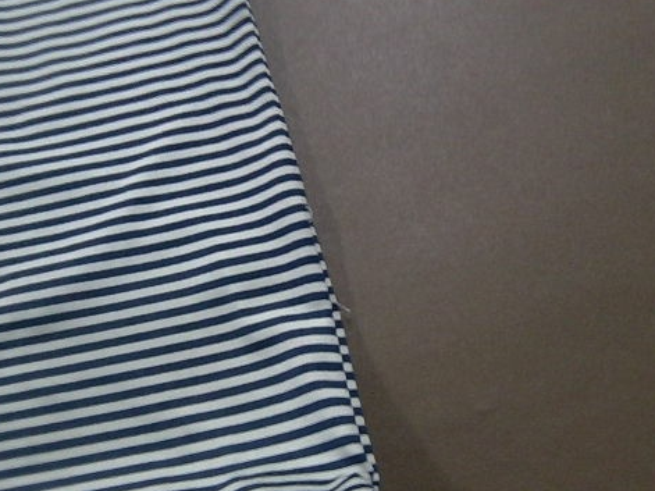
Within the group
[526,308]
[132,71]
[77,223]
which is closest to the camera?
[526,308]

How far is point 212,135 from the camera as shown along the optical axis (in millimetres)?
246

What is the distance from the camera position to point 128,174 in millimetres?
242

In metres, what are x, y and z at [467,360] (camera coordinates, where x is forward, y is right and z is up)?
(0.213, 0.047, -0.039)

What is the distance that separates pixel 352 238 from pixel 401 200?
23 mm

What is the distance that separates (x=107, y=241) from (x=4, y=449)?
0.08m

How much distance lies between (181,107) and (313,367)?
11.4 cm

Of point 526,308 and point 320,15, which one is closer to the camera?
point 526,308

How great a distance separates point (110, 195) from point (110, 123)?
31 millimetres

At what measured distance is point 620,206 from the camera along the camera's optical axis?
22.4 cm

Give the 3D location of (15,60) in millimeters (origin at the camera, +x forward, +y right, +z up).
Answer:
(266, -126, 75)

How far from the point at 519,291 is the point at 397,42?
10.9 cm

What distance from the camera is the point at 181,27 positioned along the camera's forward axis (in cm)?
26.3

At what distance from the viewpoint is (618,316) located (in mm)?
212

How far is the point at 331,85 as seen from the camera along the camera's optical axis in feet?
0.82

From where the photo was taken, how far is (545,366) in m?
0.21

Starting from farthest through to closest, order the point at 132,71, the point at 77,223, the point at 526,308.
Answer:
the point at 132,71
the point at 77,223
the point at 526,308

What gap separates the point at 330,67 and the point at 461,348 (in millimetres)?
120

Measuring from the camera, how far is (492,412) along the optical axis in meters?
0.21

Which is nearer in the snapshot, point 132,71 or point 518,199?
point 518,199

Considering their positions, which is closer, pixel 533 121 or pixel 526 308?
pixel 526 308

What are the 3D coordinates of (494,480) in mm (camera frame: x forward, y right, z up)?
(200, 53, -74)

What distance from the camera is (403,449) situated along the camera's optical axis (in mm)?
206
